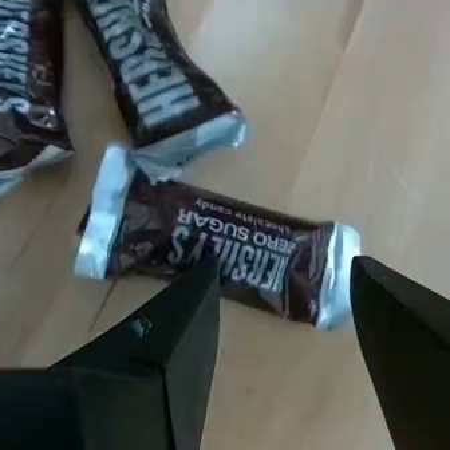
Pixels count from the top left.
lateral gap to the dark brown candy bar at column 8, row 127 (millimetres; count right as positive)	-67
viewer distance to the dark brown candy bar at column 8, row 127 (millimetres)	99
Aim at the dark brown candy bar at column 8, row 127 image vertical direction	up
